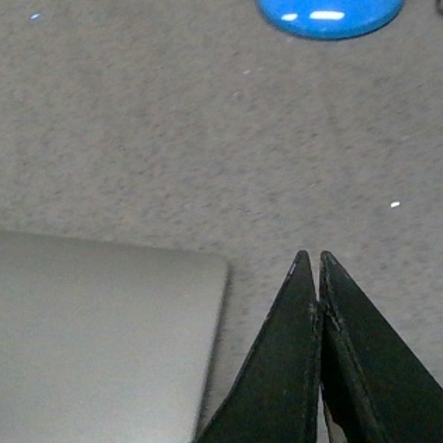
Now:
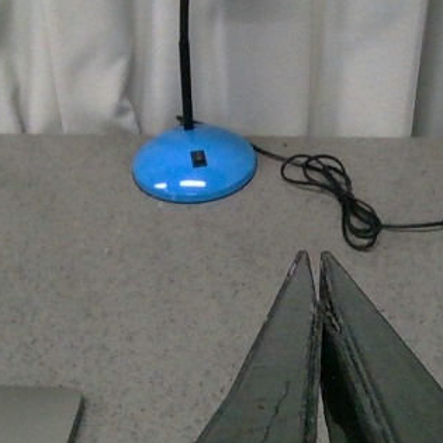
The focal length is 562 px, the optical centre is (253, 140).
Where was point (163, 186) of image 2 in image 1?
[293, 17]
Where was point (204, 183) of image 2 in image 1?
[342, 15]
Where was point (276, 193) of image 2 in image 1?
[431, 30]
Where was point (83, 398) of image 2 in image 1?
[229, 266]
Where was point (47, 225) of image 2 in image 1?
[166, 62]
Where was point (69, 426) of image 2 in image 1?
[218, 297]
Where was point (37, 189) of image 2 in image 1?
[150, 19]
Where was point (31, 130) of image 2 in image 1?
out of view
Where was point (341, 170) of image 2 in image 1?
out of view
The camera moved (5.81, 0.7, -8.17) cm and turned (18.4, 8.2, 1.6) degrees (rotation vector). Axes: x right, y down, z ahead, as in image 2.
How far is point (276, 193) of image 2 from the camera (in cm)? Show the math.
Match in image 1: (431, 30)
Lens distortion: small
Corrected for the turn = (431, 30) rotated by (-18.4, -8.2, -1.6) degrees = (343, 210)
Disparity in x = 343 - 276 = 67 px
Pixels from centre = 343 - 253 = 90 px
Depth = (focal length × move right - pixels from centre × move ahead) / disparity = (562 × 5.81 - 90 × (-8.17)) / 67 = (3265.22 - (-735.3)) / 67 = 4000.52 / 67 = 59.7 cm
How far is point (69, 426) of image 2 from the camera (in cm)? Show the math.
Match in image 1: (218, 297)
Lens distortion: small
Corrected for the turn = (218, 297) rotated by (-18.4, -8.2, -1.6) degrees = (131, 528)
Disparity in y = 528 - 426 = 102 px
Pixels from centre = 528 - 140 = 388 px
Depth = (focal length × move down - pixels from centre × move ahead) / disparity = (562 × 0.7 - 388 × (-8.17)) / 102 = (393.4 - (-3169.96)) / 102 = 3563.36 / 102 = 34.9 cm
